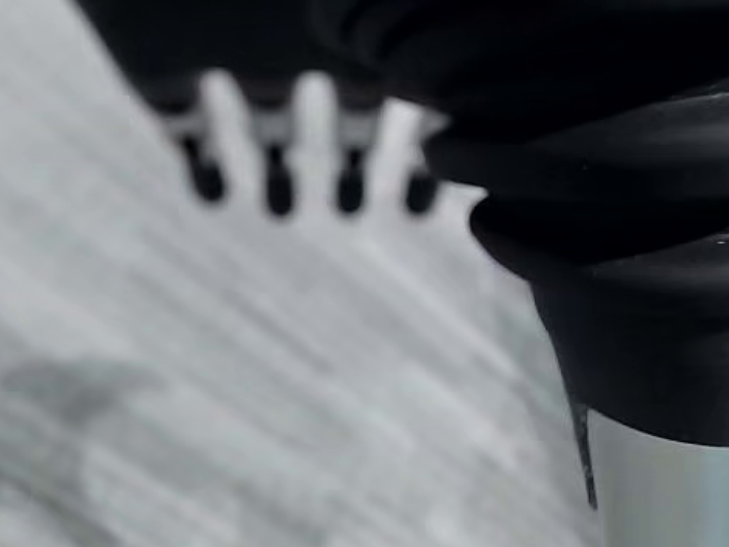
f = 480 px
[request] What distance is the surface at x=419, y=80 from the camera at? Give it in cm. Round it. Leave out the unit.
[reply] 8
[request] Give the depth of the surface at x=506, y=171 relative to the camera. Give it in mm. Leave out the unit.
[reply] 77
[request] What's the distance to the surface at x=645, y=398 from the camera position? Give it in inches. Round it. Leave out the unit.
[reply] 4
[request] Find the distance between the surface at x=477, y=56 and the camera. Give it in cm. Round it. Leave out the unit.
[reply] 7
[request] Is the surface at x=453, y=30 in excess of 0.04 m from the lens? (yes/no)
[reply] yes
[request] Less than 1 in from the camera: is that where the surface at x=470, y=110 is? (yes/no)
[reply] no
